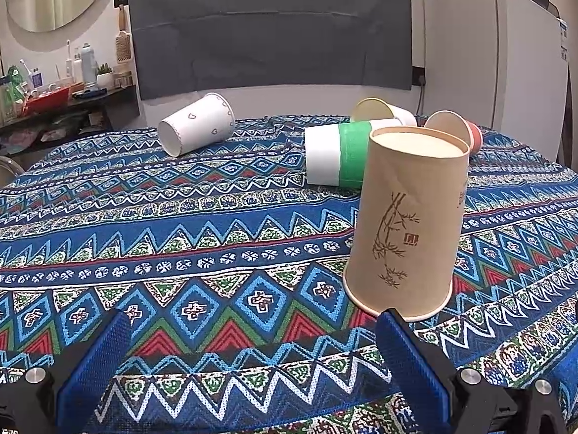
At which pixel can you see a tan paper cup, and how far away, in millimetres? (406,224), 122 mm
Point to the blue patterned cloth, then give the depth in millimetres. (154,250), 213 mm
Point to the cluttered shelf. (55,101)
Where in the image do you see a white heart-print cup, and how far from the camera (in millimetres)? (198,128), 380 mm
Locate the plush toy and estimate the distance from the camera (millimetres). No plush toy in view, so I can't say.
